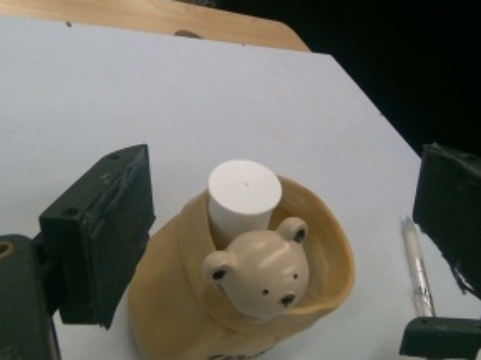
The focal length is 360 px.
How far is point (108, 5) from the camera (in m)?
0.368
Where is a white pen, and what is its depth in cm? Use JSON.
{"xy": [422, 289], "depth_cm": 30.1}
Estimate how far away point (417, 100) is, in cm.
108.7
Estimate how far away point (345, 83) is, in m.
0.524
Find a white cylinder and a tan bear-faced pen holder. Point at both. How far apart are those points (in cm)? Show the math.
White cylinder: at (242, 183), depth ~ 13.0 cm
Tan bear-faced pen holder: at (189, 324), depth ~ 13.7 cm
Gap across the image ~ 5.8 cm
Depth gap = 13.7 - 13.0 = 0.7 cm
Total distance = sqrt(gap across the image**2 + depth gap**2) = sqrt(5.8**2 + 0.7**2) = 5.8 cm
